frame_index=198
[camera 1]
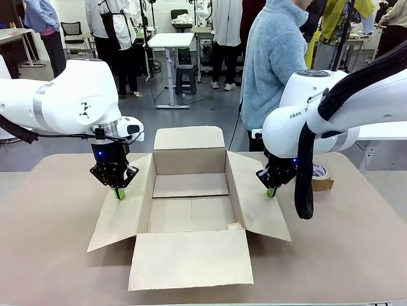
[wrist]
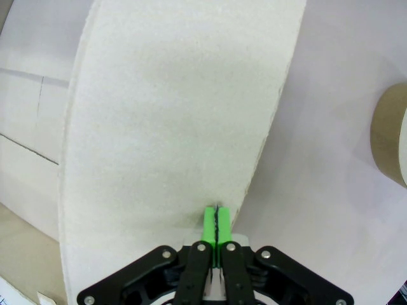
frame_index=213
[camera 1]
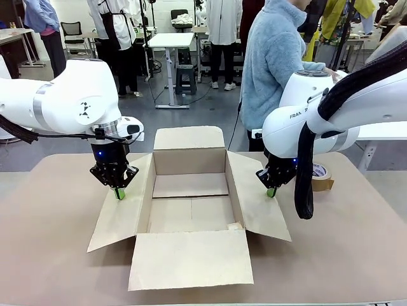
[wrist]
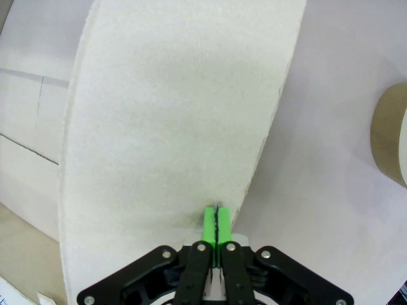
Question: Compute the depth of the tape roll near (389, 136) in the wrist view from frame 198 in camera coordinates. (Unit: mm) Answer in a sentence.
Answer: It's roughly 154 millimeters from the lens.

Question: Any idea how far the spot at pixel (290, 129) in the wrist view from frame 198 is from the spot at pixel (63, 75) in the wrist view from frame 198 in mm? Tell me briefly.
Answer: Just about 243 millimeters.

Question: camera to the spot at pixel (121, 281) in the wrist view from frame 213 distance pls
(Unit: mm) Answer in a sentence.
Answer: It's about 80 millimeters away.

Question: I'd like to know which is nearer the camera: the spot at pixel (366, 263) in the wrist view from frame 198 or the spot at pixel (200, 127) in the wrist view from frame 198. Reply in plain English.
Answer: The spot at pixel (200, 127) in the wrist view from frame 198, it seems.

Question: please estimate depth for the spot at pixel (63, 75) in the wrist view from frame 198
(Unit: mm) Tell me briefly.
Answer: Looks like 203 millimeters.

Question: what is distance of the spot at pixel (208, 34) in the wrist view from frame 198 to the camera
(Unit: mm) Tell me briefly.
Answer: Roughly 103 millimeters from the viewpoint.

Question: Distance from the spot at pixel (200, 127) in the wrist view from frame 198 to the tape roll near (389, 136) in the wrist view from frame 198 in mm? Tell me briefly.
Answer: 171 millimeters or so.

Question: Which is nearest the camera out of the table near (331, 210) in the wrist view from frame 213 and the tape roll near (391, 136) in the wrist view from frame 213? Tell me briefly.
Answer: The tape roll, it seems.

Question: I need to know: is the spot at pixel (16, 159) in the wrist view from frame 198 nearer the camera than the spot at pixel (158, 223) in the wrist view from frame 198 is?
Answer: No

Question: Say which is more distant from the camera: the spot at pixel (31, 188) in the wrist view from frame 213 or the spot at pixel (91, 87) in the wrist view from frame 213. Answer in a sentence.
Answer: It's the spot at pixel (31, 188) in the wrist view from frame 213.

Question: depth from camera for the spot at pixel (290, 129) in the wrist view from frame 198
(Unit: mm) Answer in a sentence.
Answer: I'd say 197 millimeters.

